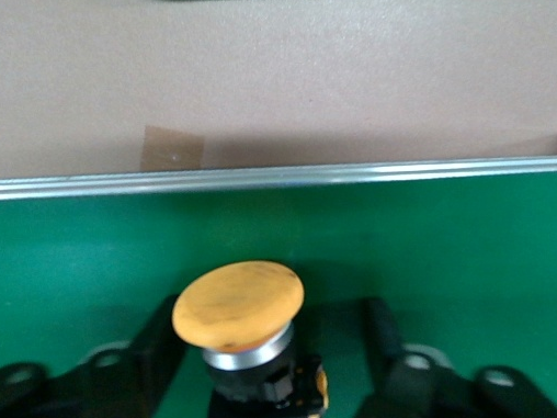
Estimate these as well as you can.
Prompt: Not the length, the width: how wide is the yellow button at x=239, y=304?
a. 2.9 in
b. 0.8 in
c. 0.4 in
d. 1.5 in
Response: d. 1.5 in

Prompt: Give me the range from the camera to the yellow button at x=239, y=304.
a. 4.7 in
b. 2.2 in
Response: a. 4.7 in

